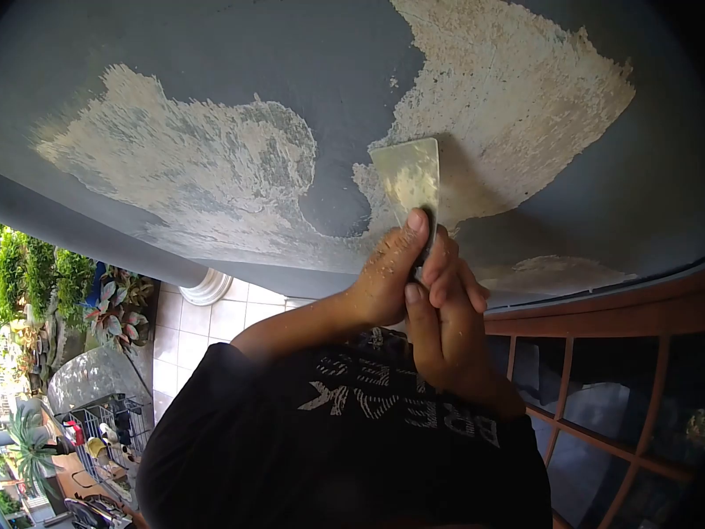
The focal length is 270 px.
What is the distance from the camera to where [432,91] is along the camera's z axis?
12.9 centimetres

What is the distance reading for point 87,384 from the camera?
128.8 centimetres

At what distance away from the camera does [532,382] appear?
1310mm

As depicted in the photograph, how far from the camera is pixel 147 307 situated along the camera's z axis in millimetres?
1662

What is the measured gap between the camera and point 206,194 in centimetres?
28.8

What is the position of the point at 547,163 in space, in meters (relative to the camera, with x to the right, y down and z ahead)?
(0.157, -0.081, 0.164)

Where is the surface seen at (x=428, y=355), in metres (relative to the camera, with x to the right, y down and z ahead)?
(0.061, 0.071, 0.200)

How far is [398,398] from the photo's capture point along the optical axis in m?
0.221

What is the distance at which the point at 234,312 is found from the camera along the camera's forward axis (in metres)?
1.844

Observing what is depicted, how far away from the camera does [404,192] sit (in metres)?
0.190

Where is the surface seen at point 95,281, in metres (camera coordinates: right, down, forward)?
(-1.763, 0.102, 1.230)

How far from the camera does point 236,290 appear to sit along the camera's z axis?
1813mm
